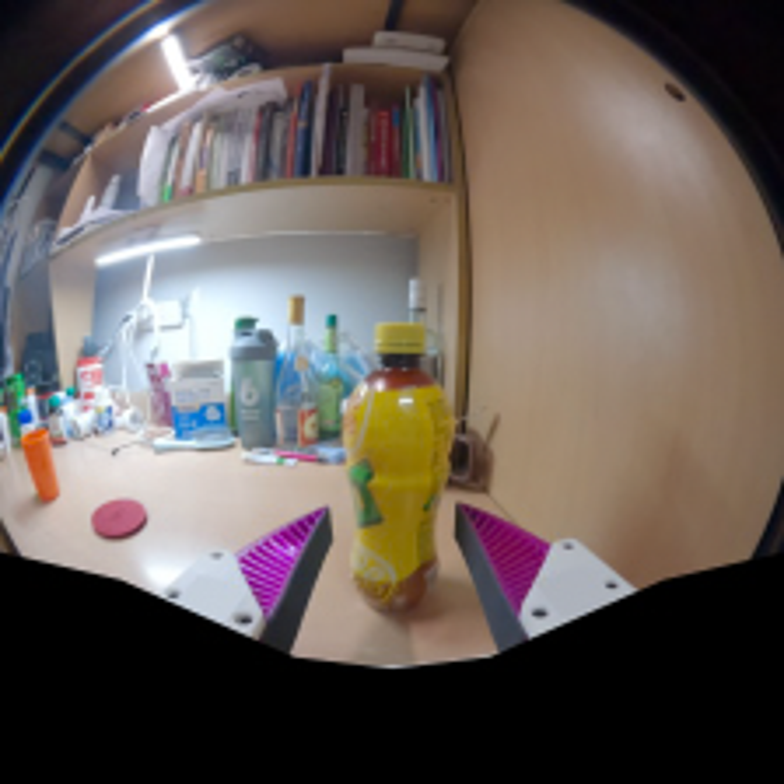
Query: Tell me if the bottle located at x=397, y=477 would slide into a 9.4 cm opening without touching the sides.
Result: yep
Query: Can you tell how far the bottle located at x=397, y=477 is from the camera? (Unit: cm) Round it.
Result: roughly 16 cm
